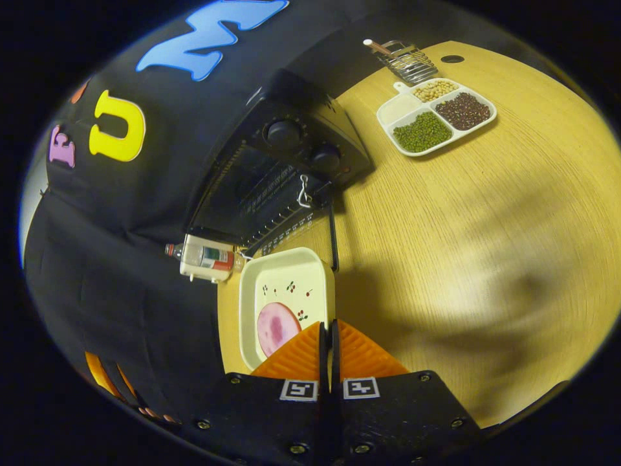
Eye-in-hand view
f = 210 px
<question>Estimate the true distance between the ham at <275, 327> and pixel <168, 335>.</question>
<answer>about 124.5 cm</answer>
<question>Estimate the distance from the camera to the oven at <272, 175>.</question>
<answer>about 38.7 cm</answer>
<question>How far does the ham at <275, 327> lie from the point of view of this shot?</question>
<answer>about 17.8 cm</answer>
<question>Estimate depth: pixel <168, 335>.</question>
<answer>about 88.3 cm</answer>
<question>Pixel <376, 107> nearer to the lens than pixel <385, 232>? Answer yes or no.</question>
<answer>no</answer>
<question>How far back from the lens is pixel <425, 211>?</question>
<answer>about 19.8 cm</answer>
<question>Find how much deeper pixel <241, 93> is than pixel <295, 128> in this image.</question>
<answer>about 25.6 cm</answer>
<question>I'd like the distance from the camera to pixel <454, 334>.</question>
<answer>about 13.4 cm</answer>
